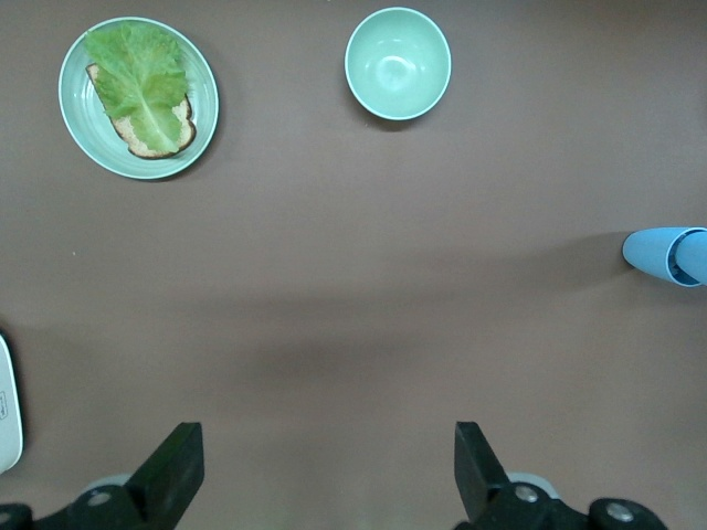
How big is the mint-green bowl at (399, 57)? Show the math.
Physical size ≈ 13.3 cm
Opposite edges: (359, 102), (436, 25)
Size in the image = √((436 - 359)² + (102 - 25)²) = 109 px
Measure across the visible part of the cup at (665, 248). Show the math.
Physical size ≈ 7.2 cm
Opposite edges: (665, 228), (665, 279)
Size in the image = 279 - 228 = 51 px
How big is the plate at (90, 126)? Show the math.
Physical size ≈ 19.8 cm
Opposite edges: (84, 151), (191, 44)
Size in the image = √((191 - 84)² + (151 - 44)²) = 151 px
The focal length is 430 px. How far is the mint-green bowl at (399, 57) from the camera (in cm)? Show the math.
Distance = focal length × physical size / size in the image = 430 × 13.3 / 109 = 52.5 cm
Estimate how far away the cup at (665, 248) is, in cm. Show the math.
Distance = focal length × physical size / size in the image = 430 × 7.2 / 51 = 60.7 cm
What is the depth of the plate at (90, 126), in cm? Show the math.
Distance = focal length × physical size / size in the image = 430 × 19.8 / 151 = 56.4 cm
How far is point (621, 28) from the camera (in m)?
0.598
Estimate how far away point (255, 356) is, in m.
0.642
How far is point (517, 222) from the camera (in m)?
0.634
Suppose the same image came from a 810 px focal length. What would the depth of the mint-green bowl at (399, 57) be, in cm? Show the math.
Distance = focal length × physical size / size in the image = 810 × 13.3 / 109 = 98.8 cm
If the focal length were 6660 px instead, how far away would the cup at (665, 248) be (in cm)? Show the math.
Distance = focal length × physical size / size in the image = 6660 × 7.2 / 51 = 940.2 cm
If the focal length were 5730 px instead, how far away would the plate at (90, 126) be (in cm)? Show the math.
Distance = focal length × physical size / size in the image = 5730 × 19.8 / 151 = 751.4 cm
